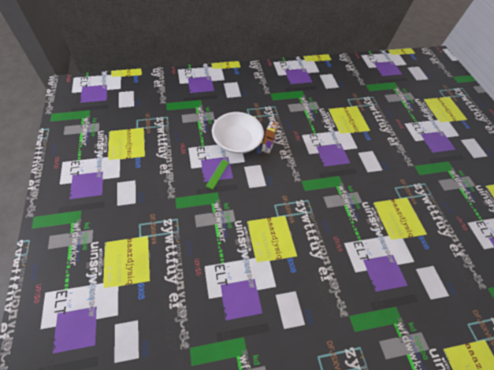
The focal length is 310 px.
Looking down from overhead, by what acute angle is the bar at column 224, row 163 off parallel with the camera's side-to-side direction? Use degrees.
66 deg
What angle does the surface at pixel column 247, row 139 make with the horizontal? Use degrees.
1 deg
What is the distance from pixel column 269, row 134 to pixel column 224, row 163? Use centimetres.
11 cm
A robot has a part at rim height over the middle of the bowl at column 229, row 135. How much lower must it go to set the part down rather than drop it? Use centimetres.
2 cm
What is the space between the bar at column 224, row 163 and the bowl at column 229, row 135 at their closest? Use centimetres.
2 cm
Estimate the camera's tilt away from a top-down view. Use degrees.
31 deg
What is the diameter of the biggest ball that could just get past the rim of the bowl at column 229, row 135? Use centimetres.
10 cm
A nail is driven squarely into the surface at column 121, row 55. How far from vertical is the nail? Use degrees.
90 deg
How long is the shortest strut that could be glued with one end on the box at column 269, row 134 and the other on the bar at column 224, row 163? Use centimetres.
8 cm
